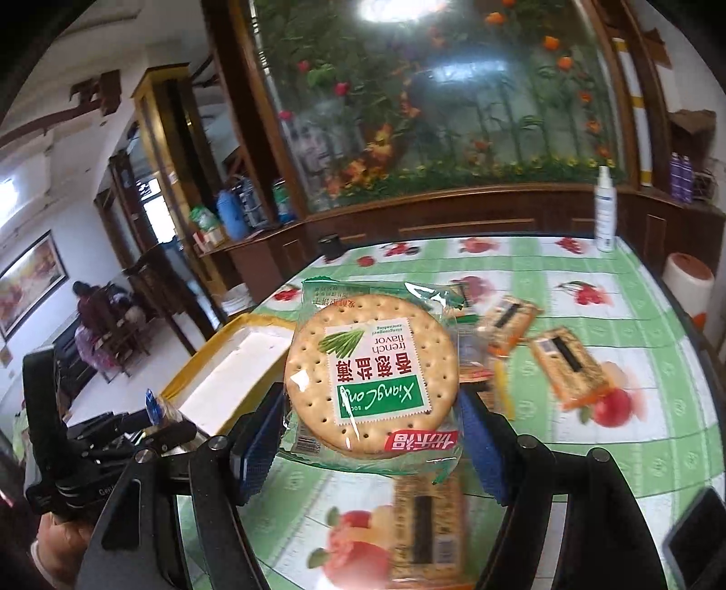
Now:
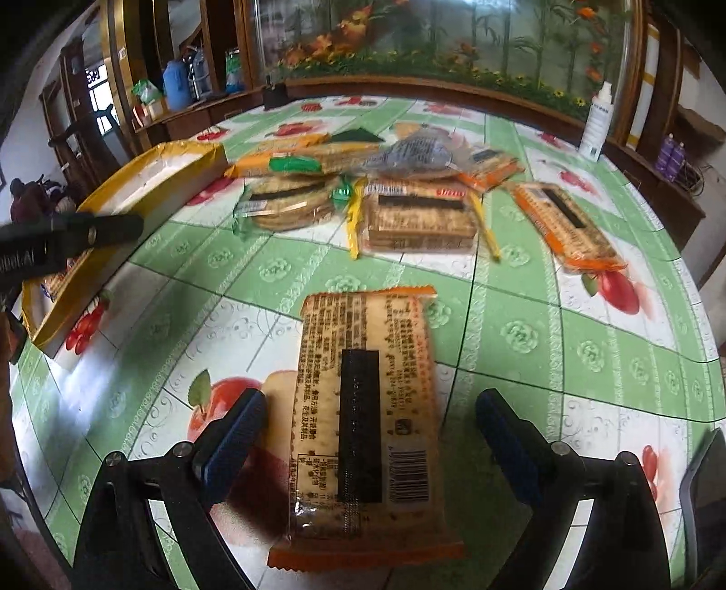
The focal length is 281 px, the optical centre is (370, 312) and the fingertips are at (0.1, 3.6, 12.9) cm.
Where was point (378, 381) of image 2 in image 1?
[432, 511]
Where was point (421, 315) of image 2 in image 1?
[456, 474]
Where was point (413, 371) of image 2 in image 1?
[450, 504]
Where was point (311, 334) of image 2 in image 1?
[399, 490]
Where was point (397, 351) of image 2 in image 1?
[441, 494]
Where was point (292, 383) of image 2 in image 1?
[389, 512]
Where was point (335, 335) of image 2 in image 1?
[411, 489]
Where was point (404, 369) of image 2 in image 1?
[445, 503]
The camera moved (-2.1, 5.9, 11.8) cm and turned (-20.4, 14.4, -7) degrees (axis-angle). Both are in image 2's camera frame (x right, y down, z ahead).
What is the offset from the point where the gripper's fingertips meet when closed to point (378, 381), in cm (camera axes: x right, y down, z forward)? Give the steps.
Same point in image 1: (432, 511)
Lens distortion: too large to triangulate
Estimated depth ≈ 10.7 cm
Right of the camera = (x − centre x) × depth / focal length = (378 − 370) × 10.7 / 281 = 0.3 cm
Down from the camera = (y − centre y) × depth / focal length = (381 − 312) × 10.7 / 281 = 2.6 cm
Offset = (right, down, depth) − fingertips = (0.3, 2.6, 10.7) − (0.1, 3.6, 12.9) = (0.2, -1.0, -2.2) cm
Is that point where the fingertips would close? maybe
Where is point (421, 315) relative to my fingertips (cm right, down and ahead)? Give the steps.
Same point in image 1: (456, 474)
Lens distortion: too large to triangulate
Estimated depth ≈ 12.7 cm
Right of the camera = (x − centre x) × depth / focal length = (421 − 370) × 12.7 / 281 = 2.3 cm
Down from the camera = (y − centre y) × depth / focal length = (315 − 312) × 12.7 / 281 = 0.1 cm
Offset = (right, down, depth) − fingertips = (2.3, 0.1, 12.7) − (0.1, 3.6, 12.9) = (2.2, -3.5, -0.2) cm
Is that point where the fingertips would close? no
